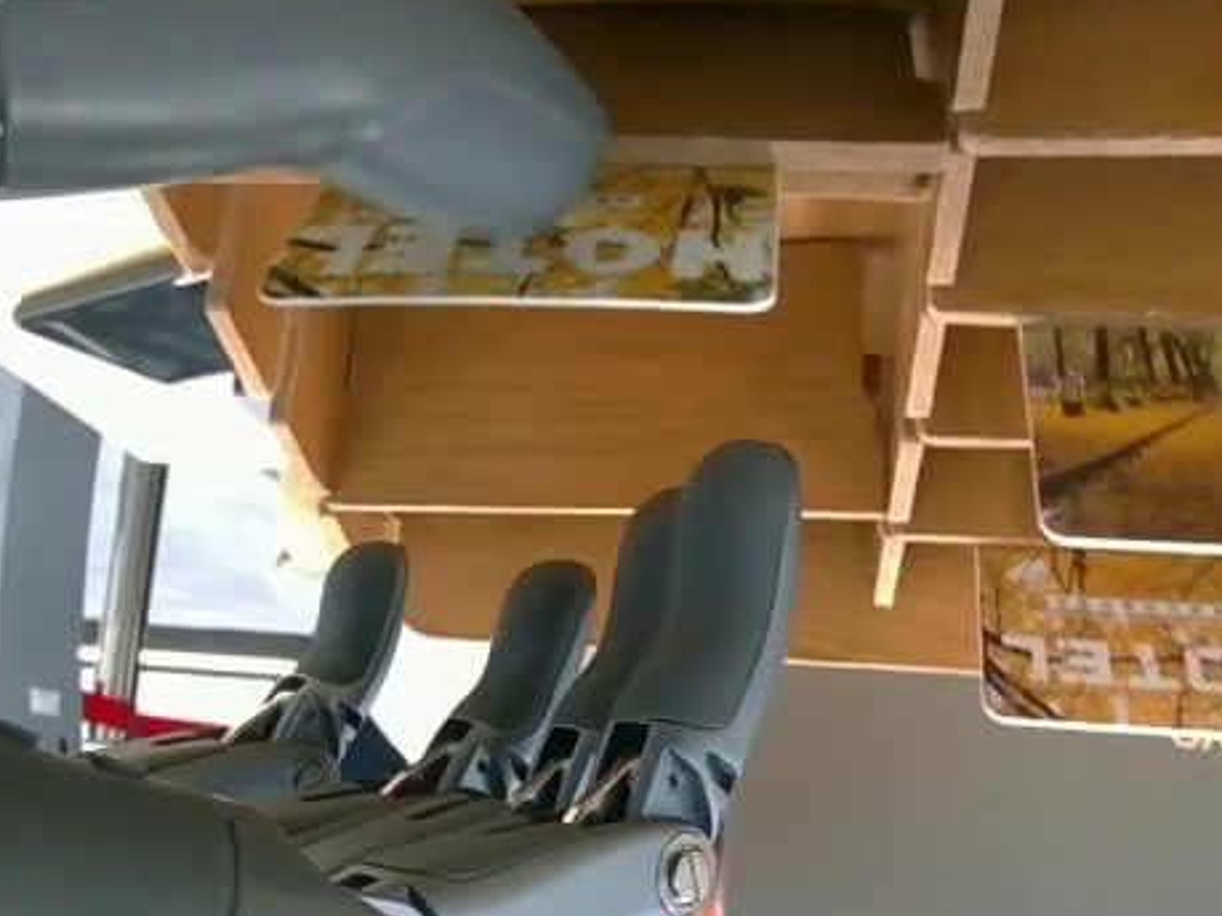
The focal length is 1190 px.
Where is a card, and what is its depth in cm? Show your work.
Position in the image: (664, 246)
Endpoints: (297, 232), (779, 238)
Apparent size = sqrt((779 - 297)^2 + (238 - 232)^2) = 482 px
Actual size: about 5.8 cm
Distance = focal length * actual size / apparent size = 1190 * 5.8 / 482 = 14.3 cm
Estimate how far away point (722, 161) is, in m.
0.151
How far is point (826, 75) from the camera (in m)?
0.163
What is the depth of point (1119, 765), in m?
0.449
